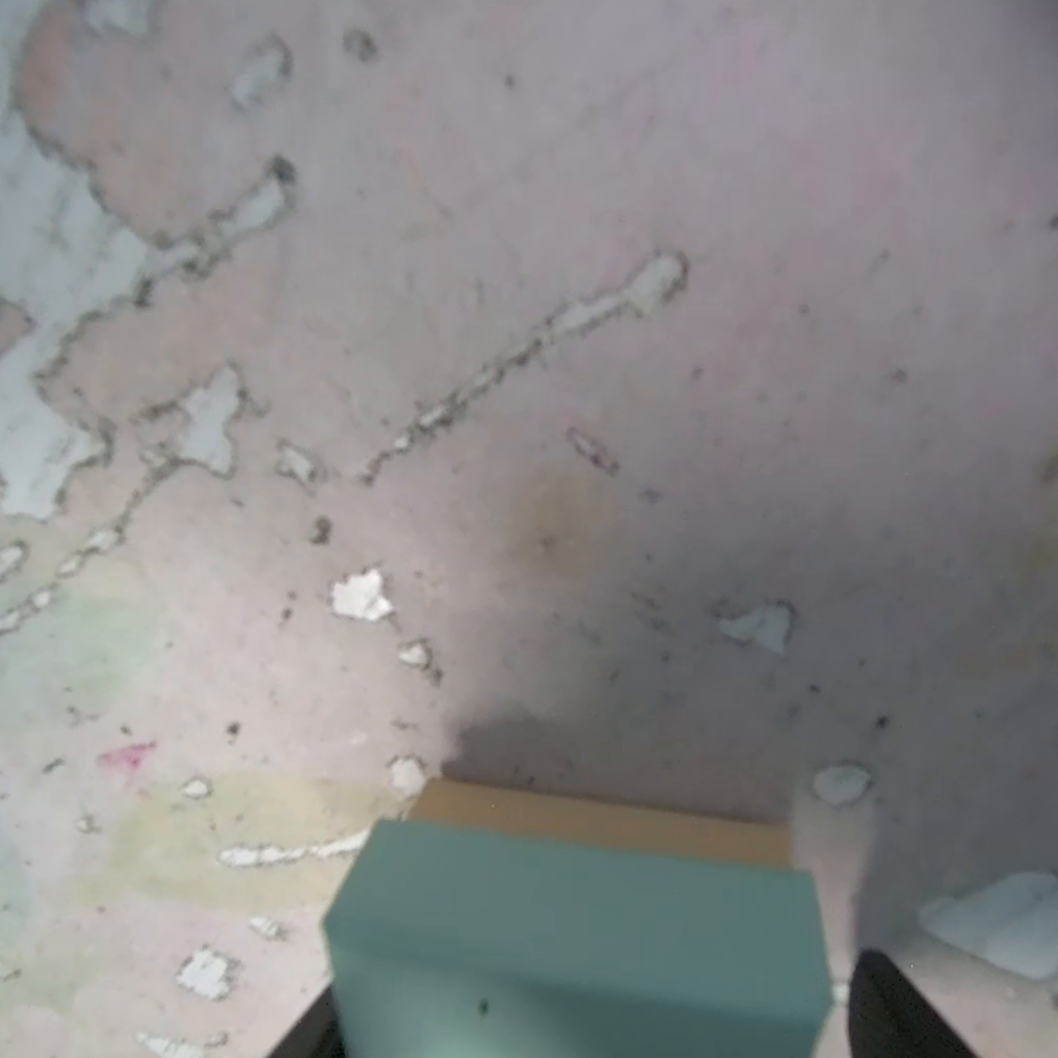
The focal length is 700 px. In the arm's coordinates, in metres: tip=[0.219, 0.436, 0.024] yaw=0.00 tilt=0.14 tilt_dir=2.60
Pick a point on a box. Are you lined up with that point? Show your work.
Box: pixel (585, 913)
Where the gripper would land: (602, 986)
Offset right in the picture ≈ -0.001 m
Offset up in the picture ≈ 0.024 m
Picture right, in the arm's axes = (cos(yaw), sin(yaw)) = (cos(0.00), sin(0.00)) = (1.000, 0.000)
Picture up, in the arm's axes = (-sin(yaw), cos(yaw)) = (0.000, 1.000)
Move = offset right × picture right + offset up × picture up = -0.001 × (1.000, 0.000) + 0.024 × (0.000, 1.000) = (-0.001, 0.024) m
Target = tip + move = (0.219, 0.436) + (-0.001, 0.024) = (0.218, 0.460) m
Length of the move = √((-0.001)² + 0.024²) = 0.024 m
Lined up (within 0.02 m)? 0.024 ≥ 0.02, so no
